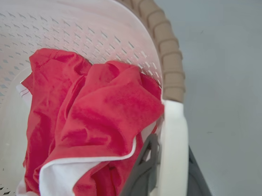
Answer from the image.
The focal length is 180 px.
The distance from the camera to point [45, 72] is 21.4 cm.
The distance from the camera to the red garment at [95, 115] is 13.6 cm.
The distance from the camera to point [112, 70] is 17.7 cm.
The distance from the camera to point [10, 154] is 26.5 cm.
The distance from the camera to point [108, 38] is 17.3 cm.
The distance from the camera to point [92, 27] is 17.1 cm.
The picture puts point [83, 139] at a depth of 13.8 cm.
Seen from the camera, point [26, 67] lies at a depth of 26.0 cm.
